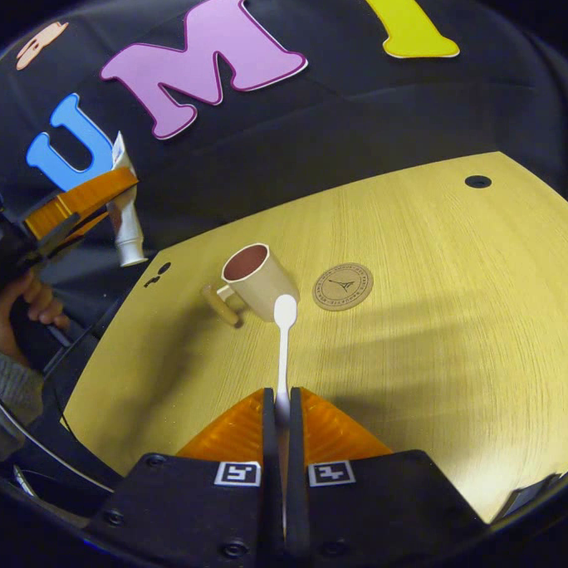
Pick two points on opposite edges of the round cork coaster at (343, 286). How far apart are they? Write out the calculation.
Actual size ~ 9.0 cm
Edge pixels: (313, 298), (372, 276)
Size in the image = sqrt((372 - 313)**2 + (298 - 276)**2) = 63 px
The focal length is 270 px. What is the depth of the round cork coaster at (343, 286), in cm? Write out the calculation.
Distance = focal length * actual size / size in the image = 270 * 9.0 / 63 = 38.6 cm
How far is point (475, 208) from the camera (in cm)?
32.9
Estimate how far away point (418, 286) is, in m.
0.297
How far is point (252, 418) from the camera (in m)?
0.107
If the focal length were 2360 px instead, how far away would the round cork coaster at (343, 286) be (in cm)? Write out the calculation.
Distance = focal length * actual size / size in the image = 2360 * 9.0 / 63 = 337.1 cm
